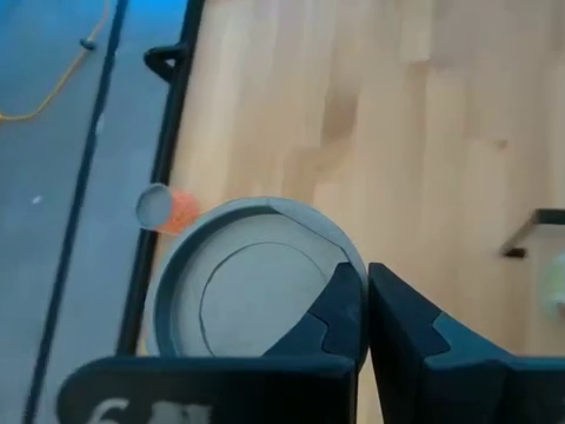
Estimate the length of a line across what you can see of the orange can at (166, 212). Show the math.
Real size: about 6.1 cm
Endpoints: (161, 233), (173, 189)
Size in the image = sqrt((173 - 161)^2 + (233 - 189)^2) = 46 px
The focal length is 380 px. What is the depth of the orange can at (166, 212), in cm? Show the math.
Depth = focal length * real size / size in the image = 380 * 6.1 / 46 = 50.4 cm
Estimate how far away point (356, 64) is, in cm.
54.1
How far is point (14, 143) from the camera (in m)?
2.046
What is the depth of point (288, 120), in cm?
55.3
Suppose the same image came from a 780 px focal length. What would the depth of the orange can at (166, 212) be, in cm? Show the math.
Depth = focal length * real size / size in the image = 780 * 6.1 / 46 = 103.4 cm
